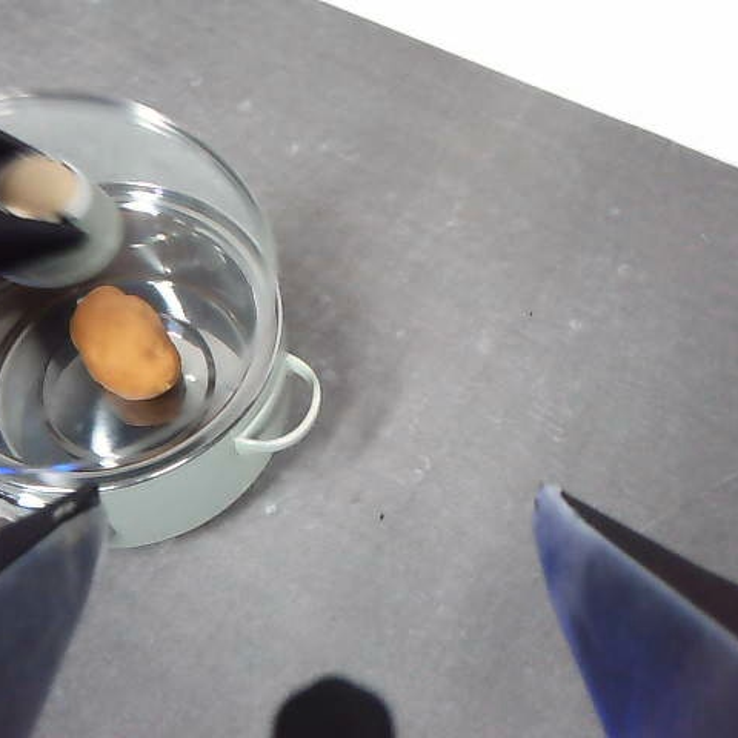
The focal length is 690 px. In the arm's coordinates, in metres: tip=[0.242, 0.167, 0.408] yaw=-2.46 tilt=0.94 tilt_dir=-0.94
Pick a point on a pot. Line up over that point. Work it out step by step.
Pot: pixel (197, 509)
Going straight down, the gripper lands at: (272, 717)
Gap right in the image ≈ -0.058 m
Gap up in the image ≈ 0.118 m
Image right, in the arm's axes = (cos(yaw), sin(yaw)) = (cos(-2.46), sin(-2.46)) = (-0.777, -0.630)
Image up, in the arm's axes = (-sin(yaw), cos(yaw)) = (0.630, -0.777)
Move = gap right × image right + gap up × image up = -0.058 × (-0.777, -0.630) + 0.118 × (0.630, -0.777) = (0.119, -0.055) m
Target = tip + move = (0.242, 0.167) + (0.119, -0.055) = (0.361, 0.112) m
Length of the move = √(0.119² + (-0.055)²) = 0.131 m
Lined up to begin with (within 0.02 m)? 0.131 ≥ 0.02, so no
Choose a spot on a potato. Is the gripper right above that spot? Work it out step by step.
Potato: pixel (125, 340)
Going straight down, the gripper lands at: (272, 717)
Gap right in the image ≈ -0.115 m
Gap up in the image ≈ 0.220 m
Image right, in the arm's axes = (cos(yaw), sin(yaw)) = (cos(-2.46), sin(-2.46)) = (-0.777, -0.630)
Image up, in the arm's axes = (-sin(yaw), cos(yaw)) = (0.630, -0.777)
Move = gap right × image right + gap up × image up = -0.115 × (-0.777, -0.630) + 0.220 × (0.630, -0.777) = (0.228, -0.098) m
Target = tip + move = (0.242, 0.167) + (0.228, -0.098) = (0.470, 0.069) m
Length of the move = √(0.228² + (-0.098)²) = 0.248 m
Lined up (within 0.02 m)? 0.248 ≥ 0.02, so no
